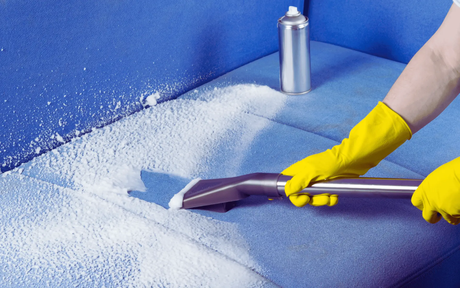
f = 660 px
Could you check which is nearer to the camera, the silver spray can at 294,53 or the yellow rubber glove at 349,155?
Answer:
The yellow rubber glove.
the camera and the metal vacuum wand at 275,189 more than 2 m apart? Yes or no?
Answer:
No.
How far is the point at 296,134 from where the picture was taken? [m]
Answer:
1.41 m.
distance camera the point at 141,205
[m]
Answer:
1.22 m.
